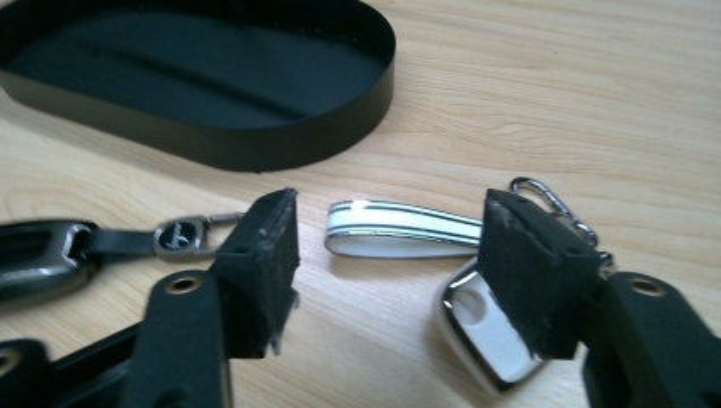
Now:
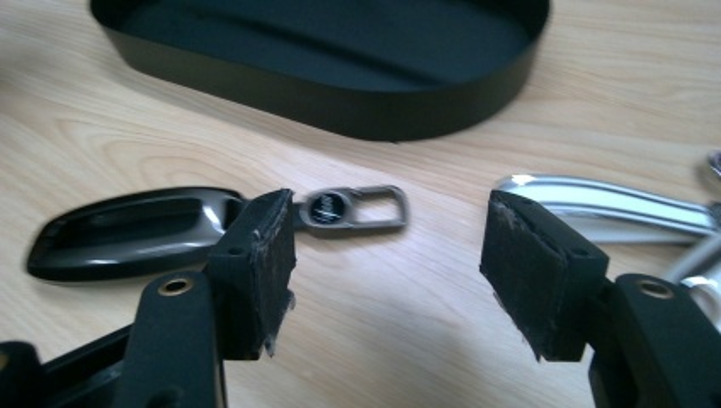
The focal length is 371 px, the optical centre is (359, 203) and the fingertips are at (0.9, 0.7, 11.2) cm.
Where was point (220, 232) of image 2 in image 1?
[68, 261]
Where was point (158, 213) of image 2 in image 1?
[6, 245]
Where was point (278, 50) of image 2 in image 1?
[165, 86]
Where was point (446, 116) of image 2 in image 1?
[307, 147]
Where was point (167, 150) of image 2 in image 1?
[37, 182]
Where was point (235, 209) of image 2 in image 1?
[87, 240]
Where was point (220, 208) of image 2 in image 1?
[69, 238]
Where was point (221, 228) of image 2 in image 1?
[70, 257]
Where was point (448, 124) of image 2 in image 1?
[308, 155]
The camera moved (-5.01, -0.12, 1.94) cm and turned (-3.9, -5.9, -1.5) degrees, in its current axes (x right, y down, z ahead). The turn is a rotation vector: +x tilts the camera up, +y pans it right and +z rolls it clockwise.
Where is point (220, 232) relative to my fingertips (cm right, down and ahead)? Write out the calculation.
Same point in image 1: (68, 261)
Lens distortion: small
Corrected for the turn = (68, 261) rotated by (3.9, 5.9, 1.5) degrees = (126, 226)
Shift in x = 126 - 220 = -94 px
Pixels from centre = 126 - 359 = -233 px
Depth = (focal length × move right - pixels from centre × move ahead) / shift = (371 × (-5.01) - (-233) × 1.94) / (-94) = (-1858.71 - (-452.02)) / (-94) = -1406.69 / (-94) = 15.0 cm
Right of the camera = (x - centre x) × depth / focal length = (220 - 359) × 15.0 / 371 = -5.6 cm
Down from the camera = (y - centre y) × depth / focal length = (232 - 203) × 15.0 / 371 = 1.2 cm
Offset = (right, down, depth) - fingertips = (-5.6, 1.2, 15.0) - (0.9, 0.7, 11.2) = (-6.5, 0.5, 3.8) cm
Between the fingers? no
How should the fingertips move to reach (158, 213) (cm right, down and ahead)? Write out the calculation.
Same point in image 1: (6, 245)
Lens distortion: small
Corrected for the turn = (6, 245) rotated by (3.9, 5.9, 1.5) degrees = (73, 209)
Shift in x = 73 - 158 = -85 px
Pixels from centre = 73 - 359 = -286 px
Depth = (focal length × move right - pixels from centre × move ahead) / shift = (371 × (-5.01) - (-286) × 1.94) / (-85) = (-1858.71 - (-554.84)) / (-85) = -1303.87 / (-85) = 15.3 cm
Right of the camera = (x - centre x) × depth / focal length = (158 - 359) × 15.3 / 371 = -8.3 cm
Down from the camera = (y - centre y) × depth / focal length = (213 - 203) × 15.3 / 371 = 0.4 cm
Offset = (right, down, depth) - fingertips = (-8.3, 0.4, 15.3) - (0.9, 0.7, 11.2) = (-9.2, -0.3, 4.1) cm
Between the fingers? no
